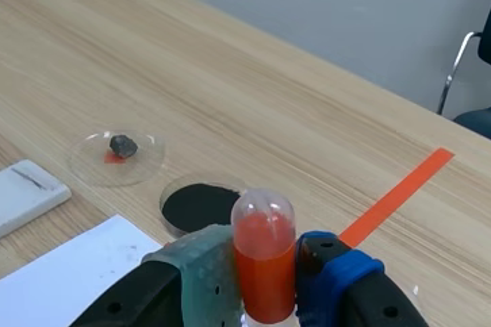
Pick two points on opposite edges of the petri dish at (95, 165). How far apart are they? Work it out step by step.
Actual size: about 9.1 cm
Edges: (69, 158), (164, 158)
Apparent size = 164 - 69 = 95 px
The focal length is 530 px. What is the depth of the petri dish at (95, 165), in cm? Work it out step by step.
Distance from the camera = focal length * actual size / apparent size = 530 * 9.1 / 95 = 50.8 cm
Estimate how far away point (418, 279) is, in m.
0.471
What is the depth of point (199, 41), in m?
0.723
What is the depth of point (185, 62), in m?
0.677
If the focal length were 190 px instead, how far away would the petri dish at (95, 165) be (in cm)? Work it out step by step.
Distance from the camera = focal length * actual size / apparent size = 190 * 9.1 / 95 = 18.2 cm
